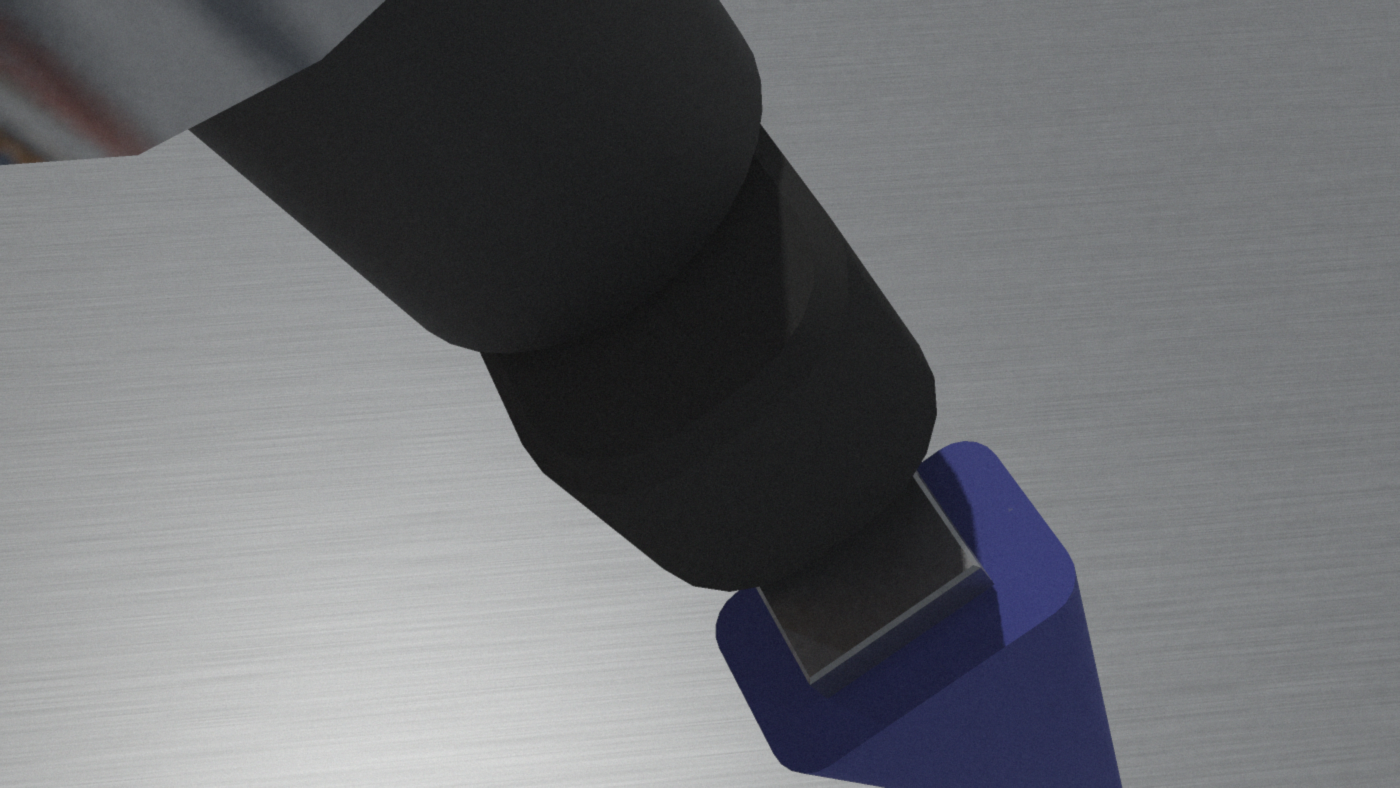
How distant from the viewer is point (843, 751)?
168 mm

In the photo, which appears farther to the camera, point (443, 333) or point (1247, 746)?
point (1247, 746)

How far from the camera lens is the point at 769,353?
0.491 feet

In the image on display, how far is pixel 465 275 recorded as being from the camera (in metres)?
0.148

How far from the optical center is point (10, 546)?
27.92 inches

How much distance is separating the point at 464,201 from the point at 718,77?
0.030m

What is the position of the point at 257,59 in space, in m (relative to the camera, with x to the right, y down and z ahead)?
(-0.031, -0.023, 0.107)

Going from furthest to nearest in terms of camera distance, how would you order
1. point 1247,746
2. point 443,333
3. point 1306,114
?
point 1306,114, point 1247,746, point 443,333

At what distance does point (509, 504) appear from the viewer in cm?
72.7

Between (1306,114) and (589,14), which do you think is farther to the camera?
(1306,114)

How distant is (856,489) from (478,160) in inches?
2.22

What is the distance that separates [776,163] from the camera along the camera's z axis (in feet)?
0.535

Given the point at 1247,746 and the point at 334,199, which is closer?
the point at 334,199

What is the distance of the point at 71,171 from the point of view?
1.015m

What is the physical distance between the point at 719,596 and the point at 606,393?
52.4 centimetres

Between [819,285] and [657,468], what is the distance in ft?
0.080

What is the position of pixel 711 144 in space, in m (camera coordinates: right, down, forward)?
(0.001, -0.025, 0.152)

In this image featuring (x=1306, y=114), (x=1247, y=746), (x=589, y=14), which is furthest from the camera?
(x=1306, y=114)

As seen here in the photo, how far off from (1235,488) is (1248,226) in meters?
0.260

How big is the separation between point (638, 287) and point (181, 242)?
845mm

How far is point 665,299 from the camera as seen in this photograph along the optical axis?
159 mm

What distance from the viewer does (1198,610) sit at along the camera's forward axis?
2.163 feet

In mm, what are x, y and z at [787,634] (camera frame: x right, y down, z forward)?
(10, 27, 171)
